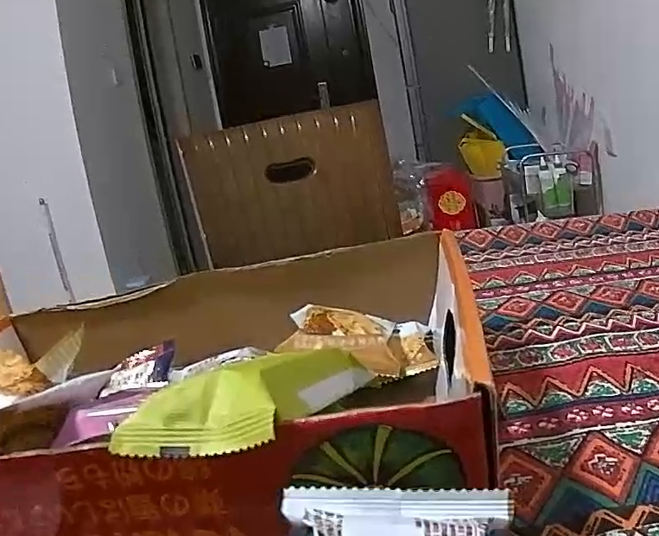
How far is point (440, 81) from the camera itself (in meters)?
2.930

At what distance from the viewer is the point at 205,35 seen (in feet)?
15.363

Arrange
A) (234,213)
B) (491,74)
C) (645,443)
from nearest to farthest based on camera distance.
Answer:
(645,443) → (234,213) → (491,74)

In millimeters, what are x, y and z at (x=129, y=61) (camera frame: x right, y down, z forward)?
(-1126, -1183, 3369)

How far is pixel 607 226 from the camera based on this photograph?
0.605 metres

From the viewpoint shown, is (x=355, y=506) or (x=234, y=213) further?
(x=234, y=213)

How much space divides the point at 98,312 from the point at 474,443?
32.5 centimetres

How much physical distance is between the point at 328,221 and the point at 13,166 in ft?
7.091

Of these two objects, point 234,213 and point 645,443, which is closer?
point 645,443

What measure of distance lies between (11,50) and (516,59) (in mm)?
2332

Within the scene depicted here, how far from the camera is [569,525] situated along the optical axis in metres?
0.208

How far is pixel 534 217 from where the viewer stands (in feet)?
6.514

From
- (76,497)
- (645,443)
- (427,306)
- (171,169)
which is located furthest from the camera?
(171,169)

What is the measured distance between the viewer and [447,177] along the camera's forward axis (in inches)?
76.61

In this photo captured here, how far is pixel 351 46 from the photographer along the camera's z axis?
4647 millimetres

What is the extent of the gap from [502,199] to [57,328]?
1.824m

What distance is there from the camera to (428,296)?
0.401m

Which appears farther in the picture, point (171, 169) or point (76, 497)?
point (171, 169)

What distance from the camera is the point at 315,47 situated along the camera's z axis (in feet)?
15.331

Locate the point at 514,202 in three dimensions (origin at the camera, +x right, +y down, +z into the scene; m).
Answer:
(0.593, -0.224, 2.035)

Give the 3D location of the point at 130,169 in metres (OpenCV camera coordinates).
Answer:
(-1.041, -0.540, 3.257)

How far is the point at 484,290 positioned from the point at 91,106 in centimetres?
282.3

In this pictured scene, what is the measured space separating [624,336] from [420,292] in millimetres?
130
